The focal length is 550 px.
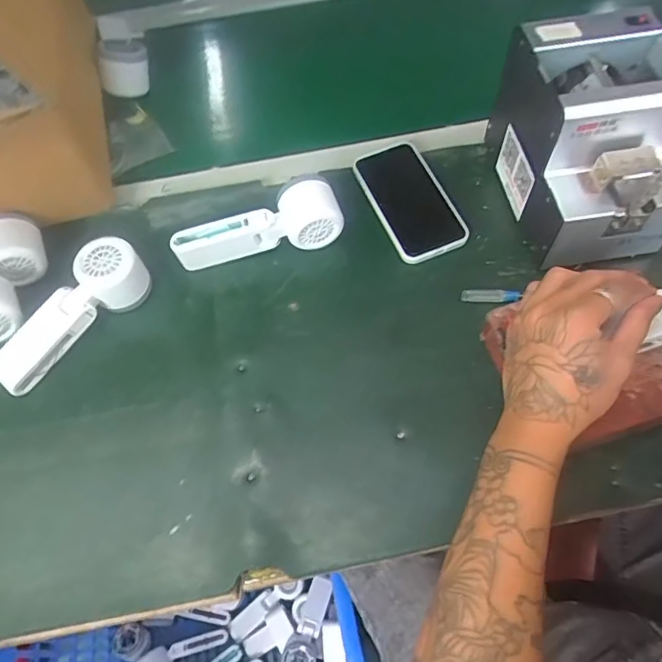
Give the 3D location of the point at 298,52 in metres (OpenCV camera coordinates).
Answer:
(-0.058, -0.503, 0.989)

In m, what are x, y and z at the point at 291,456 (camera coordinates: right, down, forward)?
(-0.033, 0.107, 0.465)

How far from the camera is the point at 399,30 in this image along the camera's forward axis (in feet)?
3.119

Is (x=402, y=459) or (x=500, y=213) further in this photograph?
(x=500, y=213)

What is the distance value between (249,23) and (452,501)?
0.846 m

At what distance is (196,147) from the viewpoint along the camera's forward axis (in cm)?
128.8

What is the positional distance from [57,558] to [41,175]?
34.1 cm

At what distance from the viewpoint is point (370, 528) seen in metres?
0.439

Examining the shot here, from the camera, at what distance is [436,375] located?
1.613 ft

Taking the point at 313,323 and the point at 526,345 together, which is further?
the point at 313,323

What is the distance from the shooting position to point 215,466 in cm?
46.3

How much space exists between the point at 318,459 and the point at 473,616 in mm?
172

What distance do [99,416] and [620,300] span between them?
43.5cm

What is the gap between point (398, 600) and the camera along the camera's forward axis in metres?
0.573

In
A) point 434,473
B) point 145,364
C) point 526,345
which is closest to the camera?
point 526,345

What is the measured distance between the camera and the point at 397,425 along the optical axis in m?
0.475

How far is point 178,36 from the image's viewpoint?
3.236 feet

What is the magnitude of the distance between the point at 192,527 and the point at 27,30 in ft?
1.489

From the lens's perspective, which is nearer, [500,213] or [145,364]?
[145,364]

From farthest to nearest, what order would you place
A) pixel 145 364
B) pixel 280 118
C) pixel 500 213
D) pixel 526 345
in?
1. pixel 280 118
2. pixel 500 213
3. pixel 145 364
4. pixel 526 345

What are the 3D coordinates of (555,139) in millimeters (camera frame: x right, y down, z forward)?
(193, -165, 470)

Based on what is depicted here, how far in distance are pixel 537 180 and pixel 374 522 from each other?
33.8 cm

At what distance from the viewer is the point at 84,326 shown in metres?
0.513
